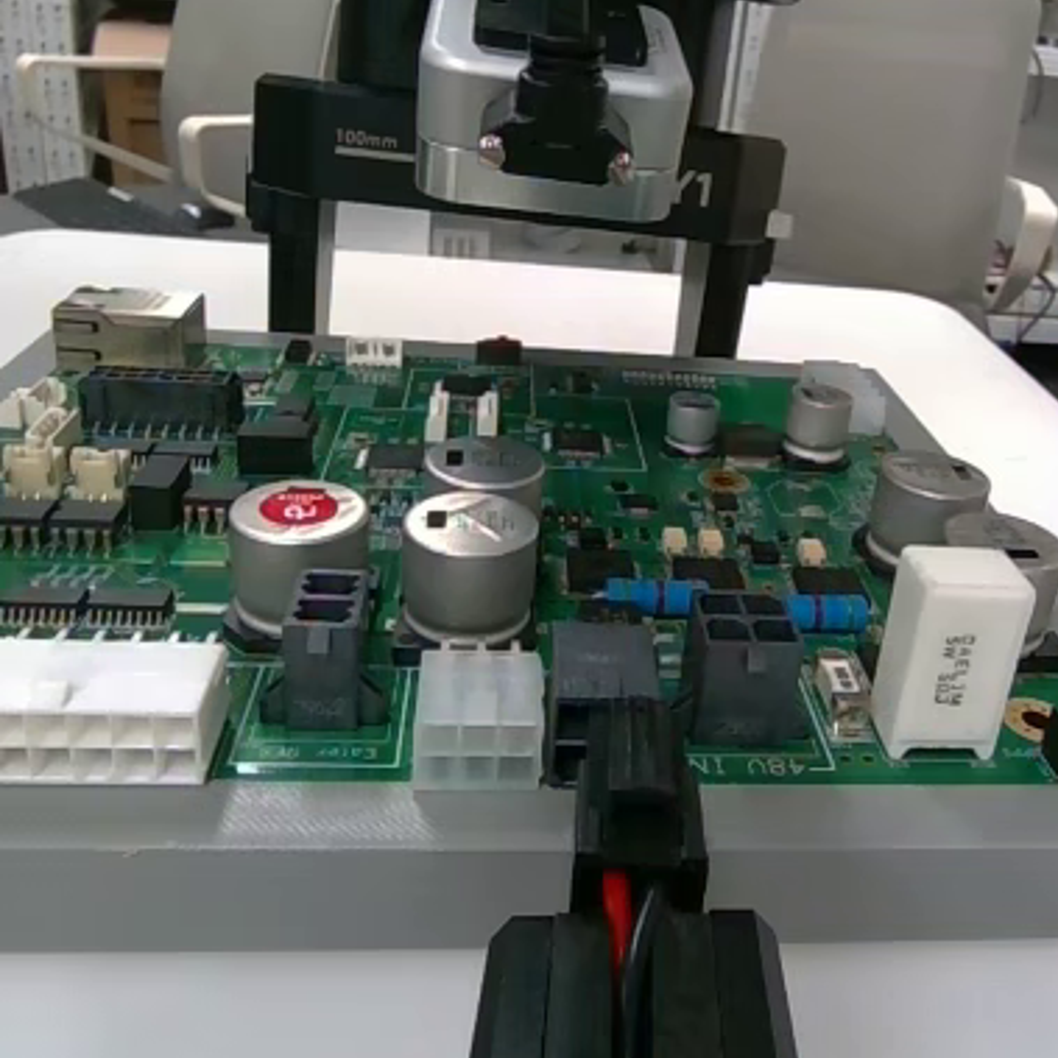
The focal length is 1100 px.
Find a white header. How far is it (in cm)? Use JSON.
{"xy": [473, 716], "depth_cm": 12.2}
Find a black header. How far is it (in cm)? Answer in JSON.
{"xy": [604, 668], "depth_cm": 13.1}
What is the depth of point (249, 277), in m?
0.751
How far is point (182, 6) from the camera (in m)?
1.915
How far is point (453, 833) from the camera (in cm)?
11.6
